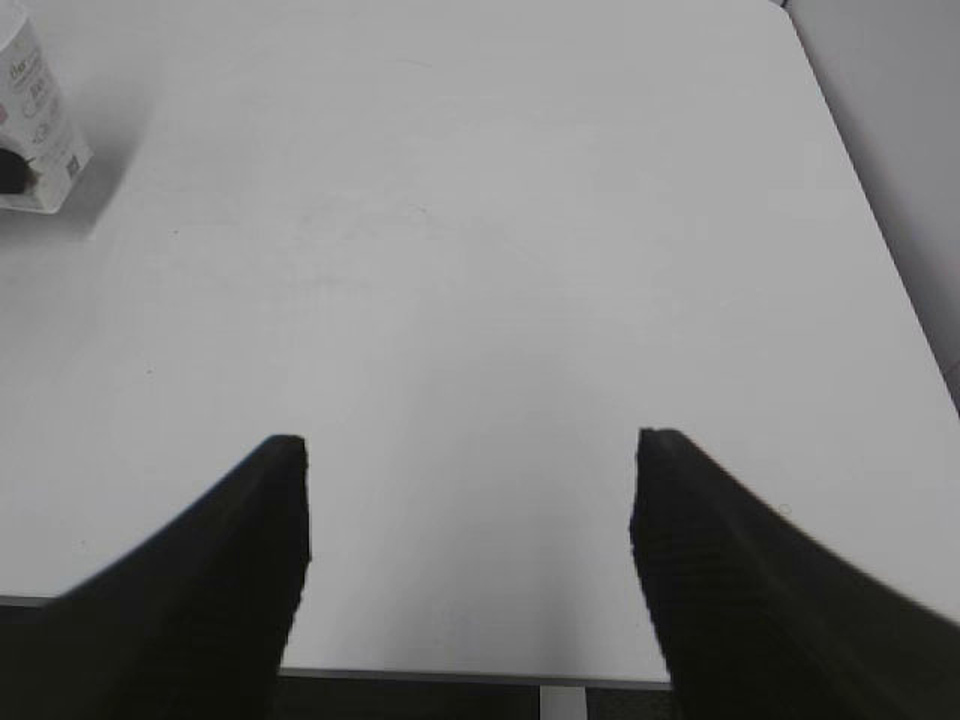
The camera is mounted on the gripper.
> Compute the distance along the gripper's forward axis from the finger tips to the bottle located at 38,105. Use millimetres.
319 millimetres in the pointing direction.
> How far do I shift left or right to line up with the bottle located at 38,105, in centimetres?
Just about 22.9 centimetres left.
